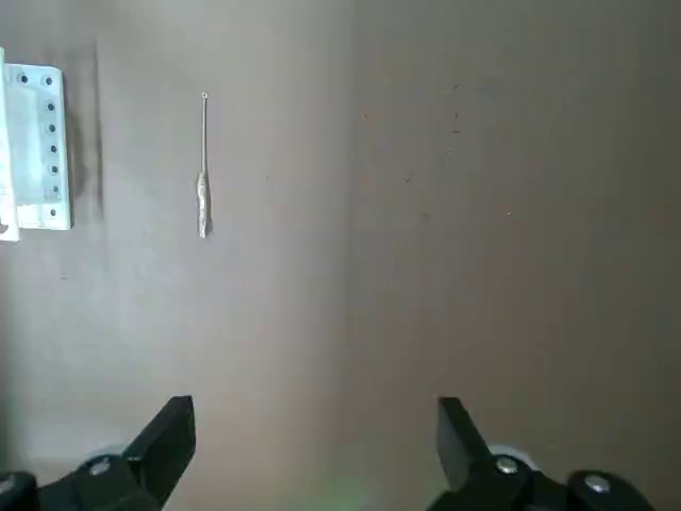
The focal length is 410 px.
**Not the pixel distance, the real one: how far is pixel column 597, row 160 from the brush at column 203, row 170?**
Somewhere around 528 mm.

**Check: the brush at column 203, row 170 nearer than 1200 mm to camera? Reply YES or NO.**
YES

**please estimate depth for pixel column 597, row 160**
Approximately 539 mm.

**From the camera, how far is pixel column 227, row 190?**
Roughly 572 mm.

**Estimate how far from the lens pixel column 3, row 310 is.**
625 mm, roughly.

**How far is pixel column 227, row 190 away from pixel column 182, row 119?**
Close to 110 mm.

**Quick one: depth of pixel column 182, row 119?**
Somewhere near 555 mm.

